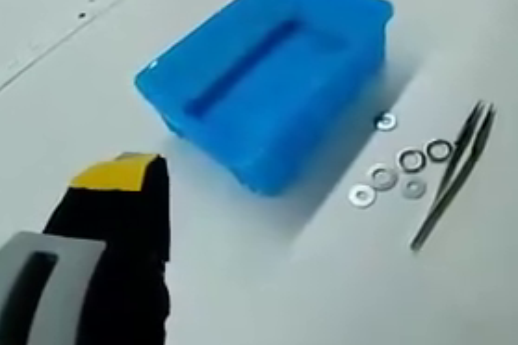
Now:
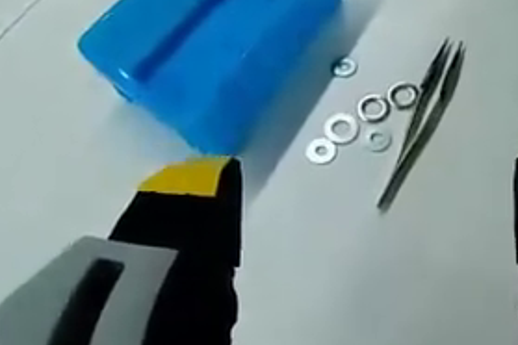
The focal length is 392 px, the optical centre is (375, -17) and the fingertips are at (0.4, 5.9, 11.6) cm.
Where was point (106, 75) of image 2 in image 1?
[158, 109]
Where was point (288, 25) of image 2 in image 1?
[337, 81]
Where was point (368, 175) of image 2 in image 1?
[404, 219]
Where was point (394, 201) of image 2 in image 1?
[426, 242]
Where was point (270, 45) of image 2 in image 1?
[320, 98]
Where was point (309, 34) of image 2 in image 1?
[354, 90]
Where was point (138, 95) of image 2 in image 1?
[189, 131]
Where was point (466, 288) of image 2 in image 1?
[495, 322]
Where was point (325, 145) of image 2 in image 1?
[366, 191]
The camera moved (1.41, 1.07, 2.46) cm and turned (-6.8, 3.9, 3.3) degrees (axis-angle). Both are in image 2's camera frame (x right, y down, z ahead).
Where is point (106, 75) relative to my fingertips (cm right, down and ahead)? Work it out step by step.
Match in image 1: (158, 109)
Lens distortion: too large to triangulate
Estimated depth ≈ 17.8 cm
Right of the camera ≈ -15.0 cm
Down from the camera ≈ 5.2 cm
Offset = (right, down, depth) - fingertips = (-15.0, 5.2, 17.8) - (0.4, 5.9, 11.6) = (-15.4, -0.7, 6.2) cm
Between the fingers? no
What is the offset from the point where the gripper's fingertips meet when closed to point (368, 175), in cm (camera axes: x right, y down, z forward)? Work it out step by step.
Match in image 1: (404, 219)
Lens distortion: too large to triangulate
Estimated depth ≈ 19.1 cm
Right of the camera ≈ -0.3 cm
Down from the camera ≈ 10.2 cm
Offset = (right, down, depth) - fingertips = (-0.3, 10.2, 19.1) - (0.4, 5.9, 11.6) = (-0.7, 4.3, 7.5) cm
Between the fingers? no
